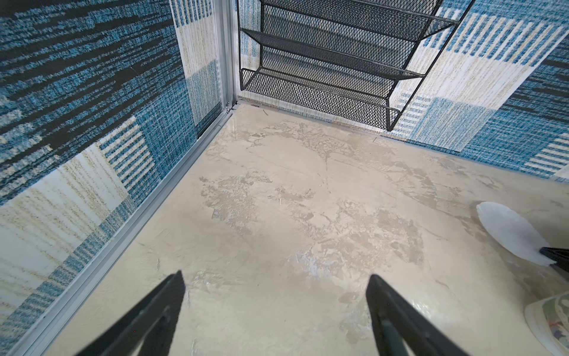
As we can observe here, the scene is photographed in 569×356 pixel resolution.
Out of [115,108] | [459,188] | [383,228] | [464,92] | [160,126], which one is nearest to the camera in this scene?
[115,108]

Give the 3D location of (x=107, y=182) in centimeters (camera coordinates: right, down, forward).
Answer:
(-25.8, 1.3, 30.7)

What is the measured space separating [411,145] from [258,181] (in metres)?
0.411

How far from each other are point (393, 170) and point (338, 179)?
141 millimetres

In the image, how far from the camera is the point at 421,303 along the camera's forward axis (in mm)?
266

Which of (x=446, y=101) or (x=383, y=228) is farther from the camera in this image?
(x=446, y=101)

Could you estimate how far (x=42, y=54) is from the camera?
0.201m

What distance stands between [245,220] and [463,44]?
1.813 ft

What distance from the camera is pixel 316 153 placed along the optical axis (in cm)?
44.7

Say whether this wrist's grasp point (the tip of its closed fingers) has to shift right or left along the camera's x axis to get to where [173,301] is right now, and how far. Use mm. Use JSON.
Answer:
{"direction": "left", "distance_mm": 44}

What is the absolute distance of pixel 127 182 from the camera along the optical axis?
0.339 meters

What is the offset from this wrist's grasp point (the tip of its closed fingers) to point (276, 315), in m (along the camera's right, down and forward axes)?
(0.003, 0.113, 0.148)

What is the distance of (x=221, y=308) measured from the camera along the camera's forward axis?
0.243 metres

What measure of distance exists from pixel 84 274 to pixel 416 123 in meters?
0.722

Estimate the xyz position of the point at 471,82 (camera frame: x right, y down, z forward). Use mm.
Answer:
(444, -191, 448)

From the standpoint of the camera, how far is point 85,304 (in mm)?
237

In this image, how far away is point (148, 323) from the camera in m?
0.070

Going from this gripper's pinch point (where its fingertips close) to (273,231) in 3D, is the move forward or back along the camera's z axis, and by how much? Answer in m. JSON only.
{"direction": "forward", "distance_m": 0.220}

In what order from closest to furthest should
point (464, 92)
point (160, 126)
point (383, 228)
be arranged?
point (383, 228) < point (160, 126) < point (464, 92)

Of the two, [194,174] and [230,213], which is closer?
[230,213]

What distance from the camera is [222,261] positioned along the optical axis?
28.0 cm

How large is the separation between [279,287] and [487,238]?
36.8cm

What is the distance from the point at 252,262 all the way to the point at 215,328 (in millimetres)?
81

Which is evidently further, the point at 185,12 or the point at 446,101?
the point at 446,101

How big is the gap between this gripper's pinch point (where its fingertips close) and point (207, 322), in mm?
195

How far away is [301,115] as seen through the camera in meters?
0.546

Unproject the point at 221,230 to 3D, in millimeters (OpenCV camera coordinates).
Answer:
(-83, 83, 310)
